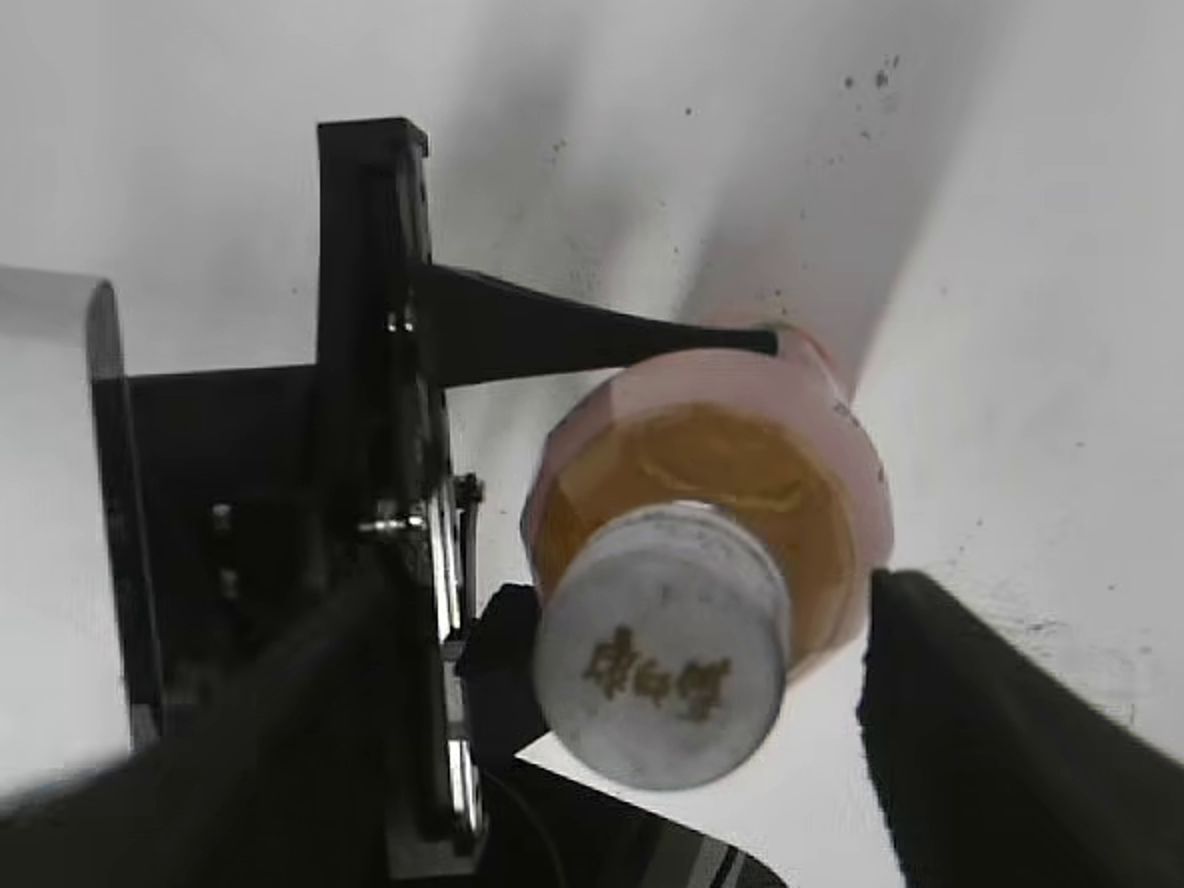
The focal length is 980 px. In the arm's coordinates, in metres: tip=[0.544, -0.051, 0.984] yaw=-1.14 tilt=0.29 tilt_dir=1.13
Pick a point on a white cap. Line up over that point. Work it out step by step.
White cap: at (665, 639)
Going straight down, the gripper lands at: (635, 648)
Offset right in the picture ≈ 0.004 m
Offset up in the picture ≈ 0.005 m
Picture right, in the arm's axes = (cos(yaw), sin(yaw)) = (cos(-1.14), sin(-1.14)) = (0.418, -0.909)
Picture up, in the arm's axes = (-sin(yaw), cos(yaw)) = (0.909, 0.418)
Move = offset right × picture right + offset up × picture up = 0.004 × (0.418, -0.909) + 0.005 × (0.909, 0.418) = (0.006, -0.002) m
Target = tip + move = (0.544, -0.051) + (0.006, -0.002) = (0.550, -0.053) m
Distance to move = √(0.006² + (-0.002)²) = 0.006 m
Lined up before the move (within 0.02 m)? 0.006 < 0.02, so yes
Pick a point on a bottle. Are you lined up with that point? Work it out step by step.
Bottle: at (709, 531)
Going straight down, the gripper lands at: (635, 648)
Offset right in the picture ≈ 0.008 m
Offset up in the picture ≈ 0.014 m
Picture right, in the arm's axes = (cos(yaw), sin(yaw)) = (cos(-1.14), sin(-1.14)) = (0.418, -0.909)
Picture up, in the arm's axes = (-sin(yaw), cos(yaw)) = (0.909, 0.418)
Move = offset right × picture right + offset up × picture up = 0.008 × (0.418, -0.909) + 0.014 × (0.909, 0.418) = (0.016, -0.001) m
Target = tip + move = (0.544, -0.051) + (0.016, -0.001) = (0.560, -0.052) m
Distance to move = √(0.016² + (-0.001)²) = 0.016 m
Lined up (within 0.02 m)? 0.016 < 0.02, so yes
